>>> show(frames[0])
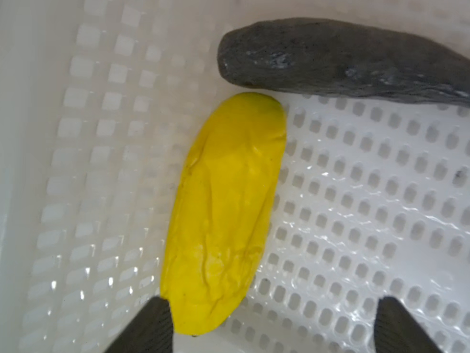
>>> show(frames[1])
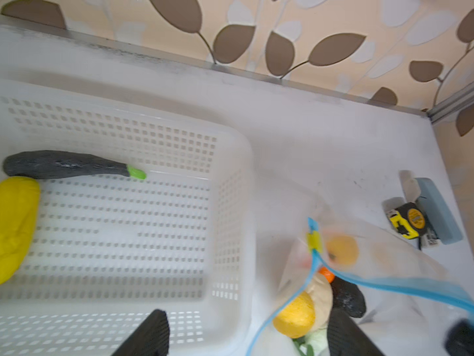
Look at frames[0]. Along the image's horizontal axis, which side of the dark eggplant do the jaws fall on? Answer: left
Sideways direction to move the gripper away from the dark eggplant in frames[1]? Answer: right
